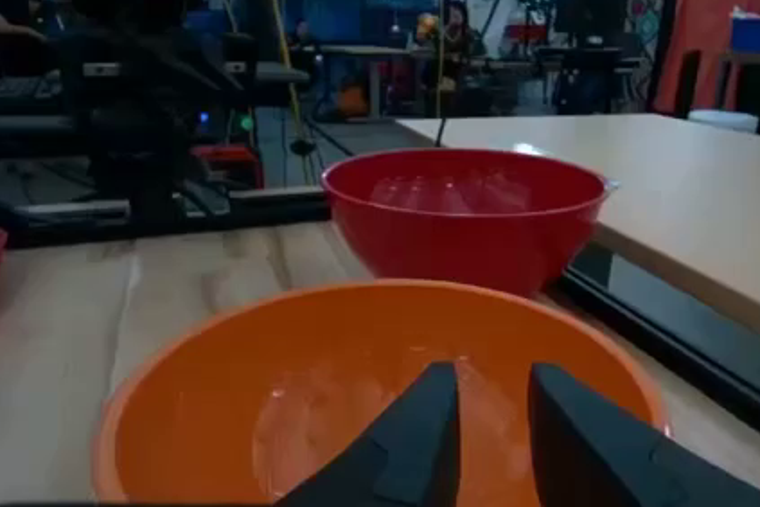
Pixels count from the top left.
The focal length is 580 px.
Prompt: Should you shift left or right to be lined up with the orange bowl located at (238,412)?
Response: left

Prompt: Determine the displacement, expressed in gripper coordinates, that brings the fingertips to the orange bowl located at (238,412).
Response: 10.8cm to the left, 10.4cm down, 15.2cm forward

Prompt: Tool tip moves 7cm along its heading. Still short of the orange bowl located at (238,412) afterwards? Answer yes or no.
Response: yes

